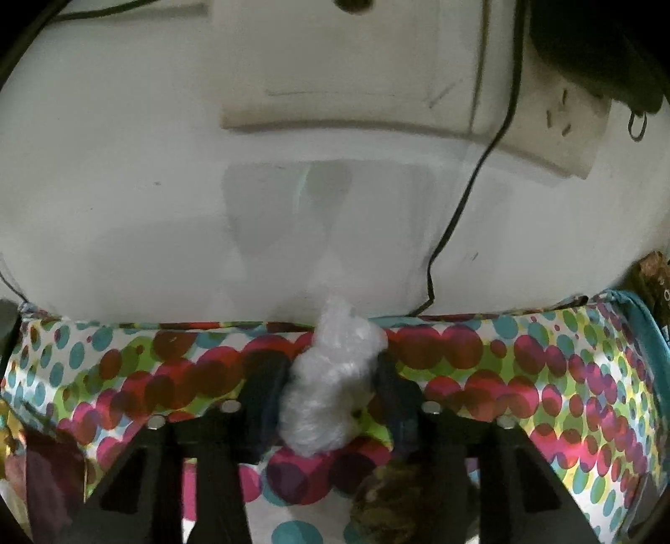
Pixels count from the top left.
Operator: Estimate the distance between the camera and the crumpled white plastic bag at (329, 383).
Robot: Approximately 4.1 inches
Operator: I need to know which is nearer the camera, the point at (369, 210) or the point at (194, 451).
Robot: The point at (194, 451)
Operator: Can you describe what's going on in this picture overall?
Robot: A black two-fingered gripper reaches over a surface covered in a colorful pattern of overlapping dots, with a crumpled, translucent whitish plastic bundle between its fingers. Behind it is a plain pale wall with a white electrical panel or socket plate at the top and a dark cable hanging down.
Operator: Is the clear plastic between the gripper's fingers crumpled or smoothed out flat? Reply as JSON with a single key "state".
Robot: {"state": "crumpled"}
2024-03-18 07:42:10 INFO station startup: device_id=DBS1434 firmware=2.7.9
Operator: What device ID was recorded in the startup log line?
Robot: DBS1434
Operator: Along the viewing direction, how far away is the point at (208, 245)?
Robot: Approximately 4.3 inches
